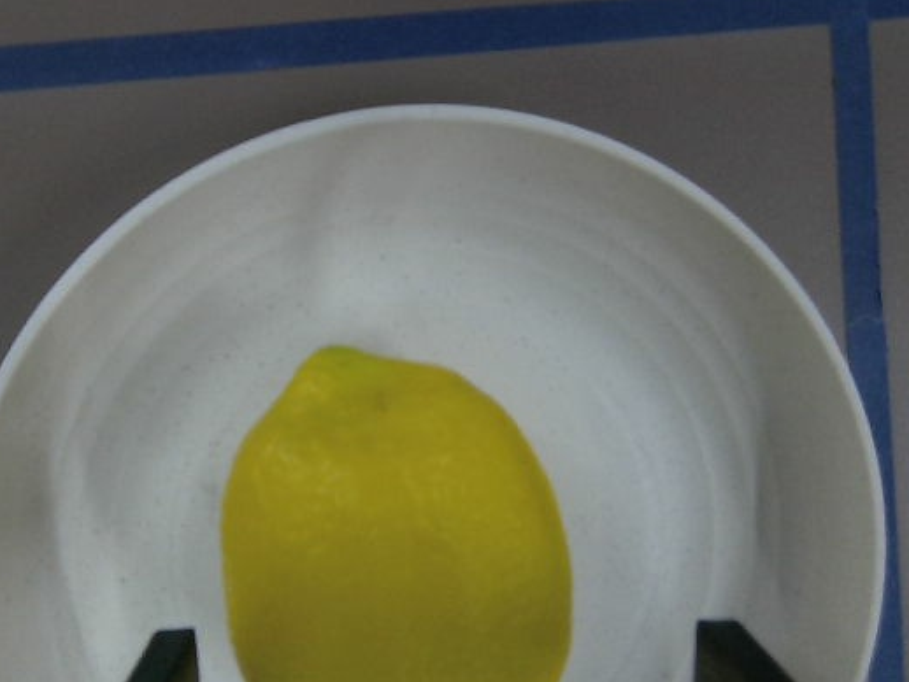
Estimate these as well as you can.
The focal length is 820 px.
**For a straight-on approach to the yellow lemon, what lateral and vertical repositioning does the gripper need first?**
Slide 9 millimeters left and 21 millimeters up.

